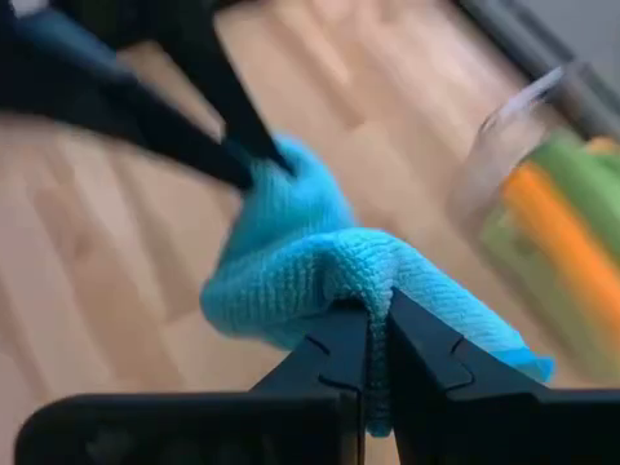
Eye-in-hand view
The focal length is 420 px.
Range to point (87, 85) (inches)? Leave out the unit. 4
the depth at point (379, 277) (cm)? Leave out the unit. 9
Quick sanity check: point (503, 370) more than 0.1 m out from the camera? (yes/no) No.
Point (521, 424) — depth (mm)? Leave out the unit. 40
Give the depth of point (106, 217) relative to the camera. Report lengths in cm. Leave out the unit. 38
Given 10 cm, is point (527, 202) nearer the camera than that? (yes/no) No.
